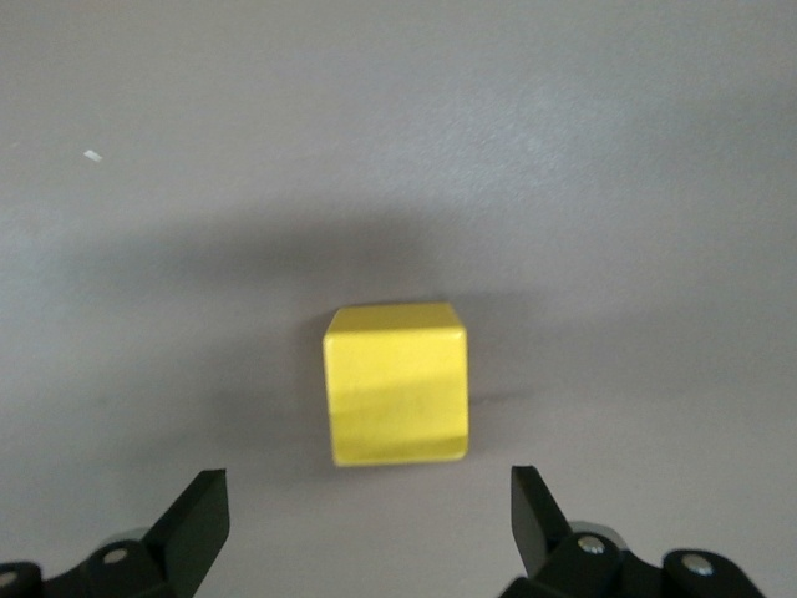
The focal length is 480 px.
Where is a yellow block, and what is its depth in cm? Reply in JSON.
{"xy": [394, 358], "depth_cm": 17.2}
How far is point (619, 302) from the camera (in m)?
0.210
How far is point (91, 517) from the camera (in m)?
0.226
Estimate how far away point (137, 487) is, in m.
0.224
